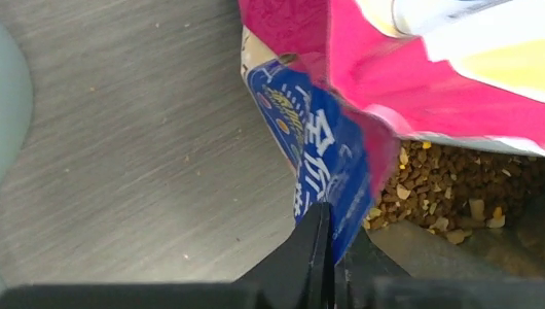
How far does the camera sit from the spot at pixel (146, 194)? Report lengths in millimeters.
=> 345 mm
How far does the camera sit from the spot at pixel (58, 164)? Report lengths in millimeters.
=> 327 mm
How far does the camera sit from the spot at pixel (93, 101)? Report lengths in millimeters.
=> 335 mm
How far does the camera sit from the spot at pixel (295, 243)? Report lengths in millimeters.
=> 105 mm
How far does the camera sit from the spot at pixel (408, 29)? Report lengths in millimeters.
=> 134 mm
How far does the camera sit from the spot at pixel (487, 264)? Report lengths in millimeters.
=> 245 mm
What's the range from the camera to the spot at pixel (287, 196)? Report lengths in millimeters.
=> 381 mm
